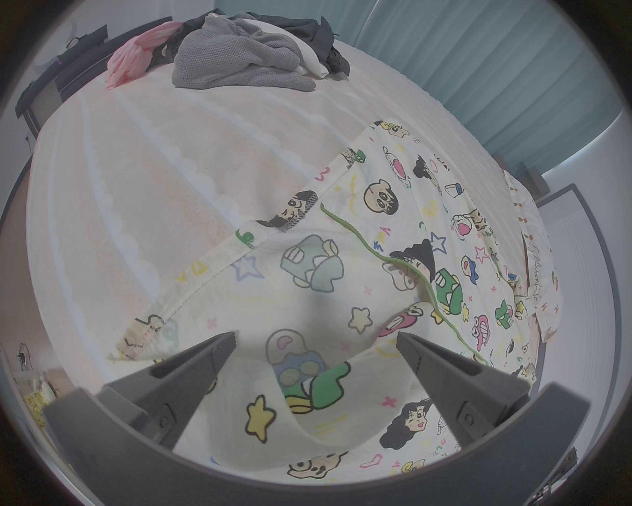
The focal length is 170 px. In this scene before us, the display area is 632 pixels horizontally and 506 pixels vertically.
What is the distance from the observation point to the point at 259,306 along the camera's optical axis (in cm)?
10.4

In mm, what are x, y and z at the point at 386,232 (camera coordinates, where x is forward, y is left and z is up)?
(150, -66, 19)

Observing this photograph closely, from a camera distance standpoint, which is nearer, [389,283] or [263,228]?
[263,228]

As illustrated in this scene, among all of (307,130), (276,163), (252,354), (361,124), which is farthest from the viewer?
(361,124)

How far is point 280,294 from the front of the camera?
111mm

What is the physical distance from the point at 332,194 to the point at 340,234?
3.7 centimetres

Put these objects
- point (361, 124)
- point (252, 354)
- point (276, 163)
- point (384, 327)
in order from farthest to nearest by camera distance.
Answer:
point (361, 124), point (276, 163), point (384, 327), point (252, 354)

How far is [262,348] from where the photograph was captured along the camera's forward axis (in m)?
0.096

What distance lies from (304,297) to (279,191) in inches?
3.45

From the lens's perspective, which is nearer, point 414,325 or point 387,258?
point 414,325

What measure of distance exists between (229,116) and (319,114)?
112mm

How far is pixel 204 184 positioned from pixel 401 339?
17.9 cm

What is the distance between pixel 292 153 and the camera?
0.151 meters

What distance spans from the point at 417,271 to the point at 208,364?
0.154 metres

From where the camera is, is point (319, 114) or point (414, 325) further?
point (319, 114)

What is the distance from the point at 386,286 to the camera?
13.6 centimetres

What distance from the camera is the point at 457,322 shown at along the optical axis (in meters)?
0.131

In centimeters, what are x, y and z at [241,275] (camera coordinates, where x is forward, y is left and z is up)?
(10.7, 4.9, -1.5)

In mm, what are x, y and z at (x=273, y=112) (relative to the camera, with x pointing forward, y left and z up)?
(166, 50, 168)

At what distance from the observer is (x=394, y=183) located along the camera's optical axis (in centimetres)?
17.3

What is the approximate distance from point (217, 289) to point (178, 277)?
2.8 cm

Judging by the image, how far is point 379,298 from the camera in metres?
0.131

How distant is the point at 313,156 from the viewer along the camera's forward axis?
156 mm
